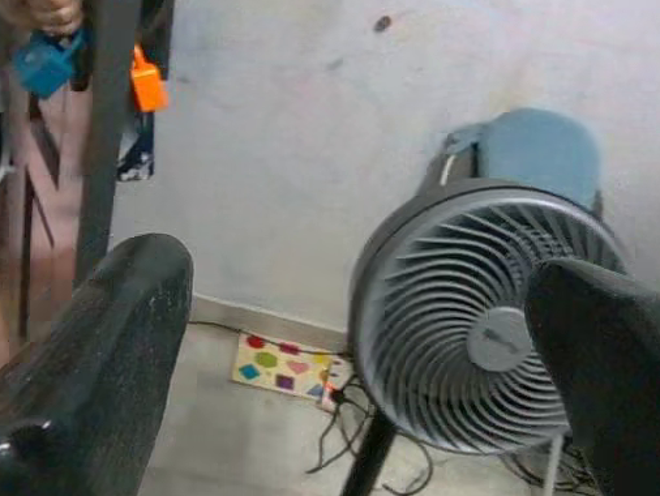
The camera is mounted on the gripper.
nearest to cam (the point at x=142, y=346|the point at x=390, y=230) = the point at x=142, y=346
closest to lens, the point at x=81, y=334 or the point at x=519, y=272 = the point at x=81, y=334
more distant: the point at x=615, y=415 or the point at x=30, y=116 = the point at x=30, y=116
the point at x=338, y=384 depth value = 133.9 centimeters
